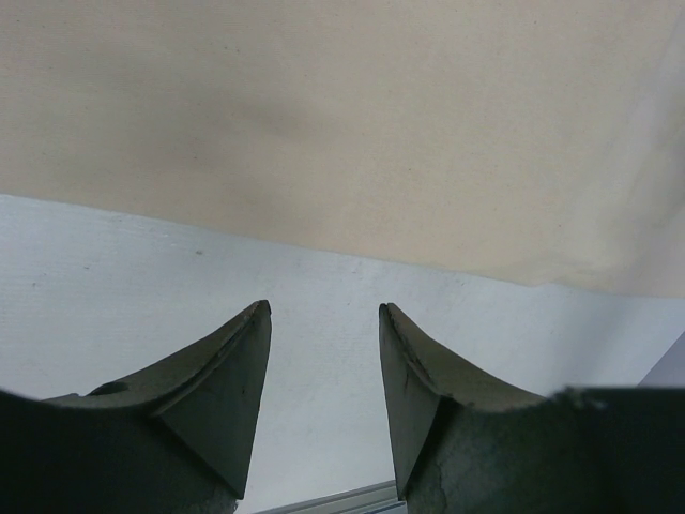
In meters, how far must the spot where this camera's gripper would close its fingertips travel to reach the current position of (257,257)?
0.101

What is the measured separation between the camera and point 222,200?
0.211 meters

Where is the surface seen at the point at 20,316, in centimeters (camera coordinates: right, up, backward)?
(-15.2, -2.6, -19.8)

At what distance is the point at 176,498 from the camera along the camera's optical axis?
7.1 centimetres

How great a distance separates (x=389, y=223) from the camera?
270 millimetres

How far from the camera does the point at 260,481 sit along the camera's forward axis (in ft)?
1.200

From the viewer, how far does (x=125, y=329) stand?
226mm

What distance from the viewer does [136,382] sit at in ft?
0.254

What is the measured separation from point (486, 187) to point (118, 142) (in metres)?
0.226

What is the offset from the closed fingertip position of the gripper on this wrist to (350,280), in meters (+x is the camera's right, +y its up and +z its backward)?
(0.012, 0.005, -0.132)

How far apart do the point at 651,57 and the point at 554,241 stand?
0.488 ft

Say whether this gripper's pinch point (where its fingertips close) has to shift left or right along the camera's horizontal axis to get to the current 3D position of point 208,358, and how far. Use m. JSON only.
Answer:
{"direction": "left", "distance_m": 0.024}

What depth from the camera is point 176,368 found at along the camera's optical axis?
0.085m

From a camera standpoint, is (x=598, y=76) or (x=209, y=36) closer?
(x=209, y=36)

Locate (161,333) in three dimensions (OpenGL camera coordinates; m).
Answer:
(-0.102, -0.041, -0.238)

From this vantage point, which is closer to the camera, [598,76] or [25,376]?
[25,376]

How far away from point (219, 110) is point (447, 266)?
20.1cm

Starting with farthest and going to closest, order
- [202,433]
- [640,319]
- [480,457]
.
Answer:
[640,319] → [202,433] → [480,457]

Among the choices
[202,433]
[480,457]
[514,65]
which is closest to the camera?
[480,457]

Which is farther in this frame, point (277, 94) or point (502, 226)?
point (502, 226)

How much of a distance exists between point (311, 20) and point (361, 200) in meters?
0.099

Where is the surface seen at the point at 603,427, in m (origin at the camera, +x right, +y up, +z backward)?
(0.019, -0.012, -0.031)

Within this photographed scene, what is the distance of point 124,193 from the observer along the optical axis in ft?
0.619

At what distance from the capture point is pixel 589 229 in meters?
0.380

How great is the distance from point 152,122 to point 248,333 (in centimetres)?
11.6

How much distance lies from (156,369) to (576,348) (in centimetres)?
55.0

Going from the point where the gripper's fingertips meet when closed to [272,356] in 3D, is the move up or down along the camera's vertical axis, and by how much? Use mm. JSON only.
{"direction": "down", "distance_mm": 47}
